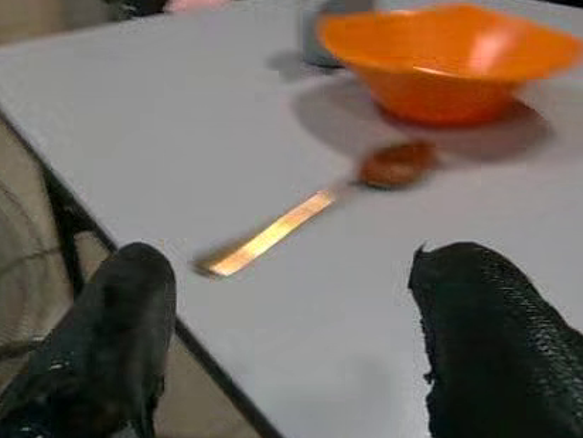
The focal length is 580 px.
<question>point (443, 179) or point (433, 308) nearer to camera</question>
<answer>point (433, 308)</answer>
<question>Find the real distance, not the image one, between point (437, 193) and point (248, 352). Answer in cm.</question>
<answer>17.4</answer>
<question>Does point (388, 115) appear deeper in the image than point (437, 193)?</question>
<answer>Yes.</answer>
<question>How far are point (388, 115) and point (433, 308) from each other, in cm?</question>
<answer>40.2</answer>
<question>Check: point (319, 226) nearer than 17cm to camera?</question>
<answer>No.</answer>
<question>distance from camera to point (248, 352), in cm?</question>
<answer>26.1</answer>
<question>Q: distance between point (443, 179) and point (319, 226), in cm?</question>
<answer>10.0</answer>
